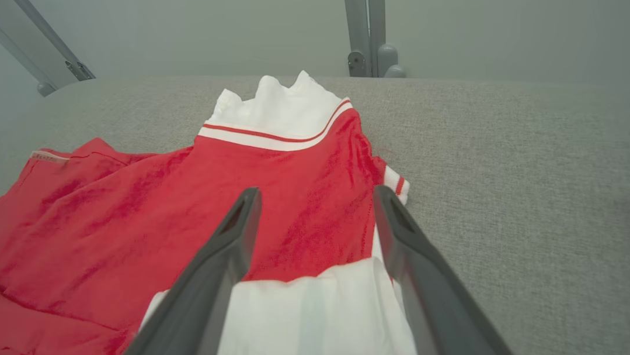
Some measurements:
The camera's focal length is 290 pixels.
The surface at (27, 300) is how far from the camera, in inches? approximately 7.4 inches
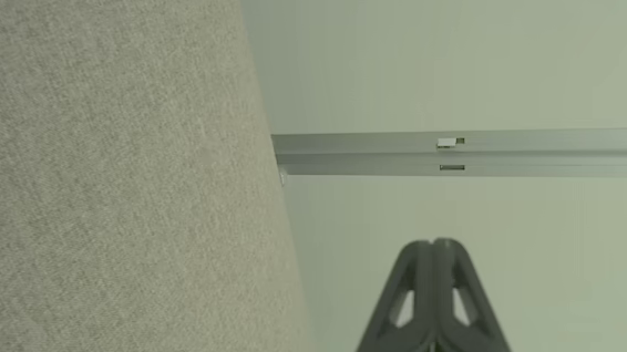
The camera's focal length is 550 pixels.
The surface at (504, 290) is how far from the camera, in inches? approximately 28.0 inches
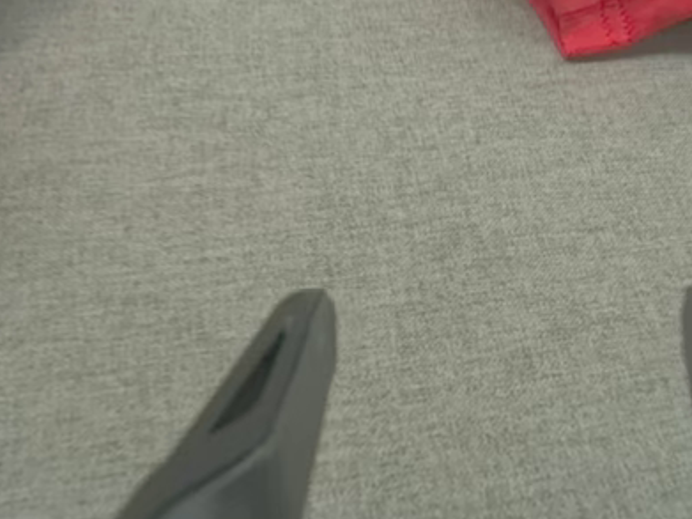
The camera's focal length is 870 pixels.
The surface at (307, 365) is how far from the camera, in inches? approximately 3.9 inches
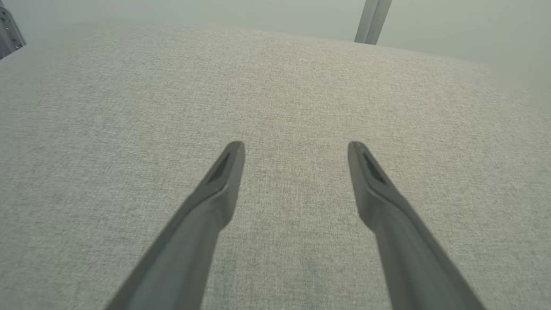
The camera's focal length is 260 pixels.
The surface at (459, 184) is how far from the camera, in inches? approximately 7.6 inches
